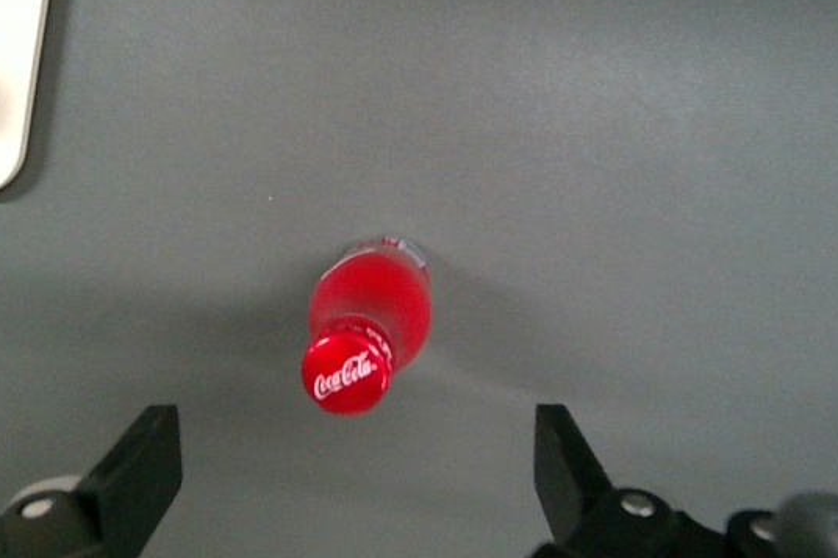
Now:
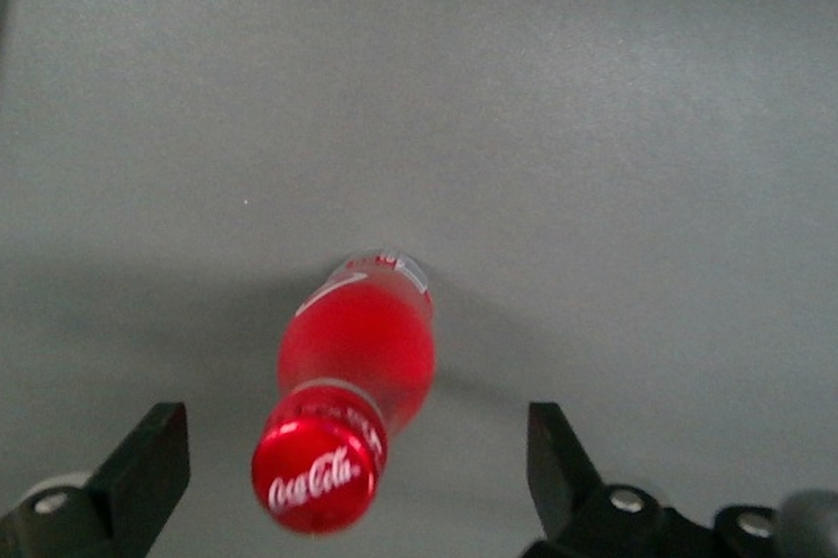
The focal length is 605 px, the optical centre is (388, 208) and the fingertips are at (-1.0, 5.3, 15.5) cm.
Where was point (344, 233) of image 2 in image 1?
[353, 223]
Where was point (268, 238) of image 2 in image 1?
[288, 229]
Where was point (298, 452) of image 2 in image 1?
[334, 356]
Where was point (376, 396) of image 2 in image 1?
[386, 327]
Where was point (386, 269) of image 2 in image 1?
[391, 247]
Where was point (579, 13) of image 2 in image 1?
[547, 31]
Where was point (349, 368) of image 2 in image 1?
[366, 308]
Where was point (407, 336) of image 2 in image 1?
[409, 293]
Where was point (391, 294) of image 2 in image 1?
[396, 264]
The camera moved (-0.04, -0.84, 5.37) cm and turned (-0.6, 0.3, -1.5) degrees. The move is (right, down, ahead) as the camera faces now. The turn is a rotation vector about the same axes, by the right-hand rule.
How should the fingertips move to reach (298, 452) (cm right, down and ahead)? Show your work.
Same point in image 1: (334, 356)
Lens distortion: small
With the camera's turn undone = (334, 356) rotated by (0.6, -0.3, 1.5) degrees = (327, 348)
Parallax in y = 348 - 452 = -104 px
Pixels from centre = 348 - 208 = 140 px
Depth = (focal length * move down - pixels from centre * move ahead) / parallax = (605 * (-0.84) - 140 * 5.37) / (-104) = (-508.2 - 751.8) / (-104) = -1260 / (-104) = 12.1 cm
Right of the camera = (x - centre x) * depth / focal length = (298 - 388) * 12.1 / 605 = -1.8 cm
Down from the camera = (y - centre y) * depth / focal length = (452 - 208) * 12.1 / 605 = 4.9 cm
Offset = (right, down, depth) - fingertips = (-1.8, 4.9, 12.1) - (-1.0, 5.3, 15.5) = (-0.8, -0.4, -3.4) cm
Is that point where the fingertips would close? maybe
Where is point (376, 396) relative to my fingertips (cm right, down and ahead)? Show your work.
Same point in image 1: (386, 327)
Lens distortion: small
With the camera's turn undone = (386, 327) rotated by (0.6, -0.3, 1.5) degrees = (380, 320)
Parallax in y = 320 - 396 = -76 px
Pixels from centre = 320 - 208 = 112 px
Depth = (focal length * move down - pixels from centre * move ahead) / parallax = (605 * (-0.84) - 112 * 5.37) / (-76) = (-508.2 - 601.44) / (-76) = -1109.64 / (-76) = 14.6 cm
Right of the camera = (x - centre x) * depth / focal length = (376 - 388) * 14.6 / 605 = -0.3 cm
Down from the camera = (y - centre y) * depth / focal length = (396 - 208) * 14.6 / 605 = 4.5 cm
Offset = (right, down, depth) - fingertips = (-0.3, 4.5, 14.6) - (-1.0, 5.3, 15.5) = (0.7, -0.8, -0.9) cm
Is that point where the fingertips would close? yes
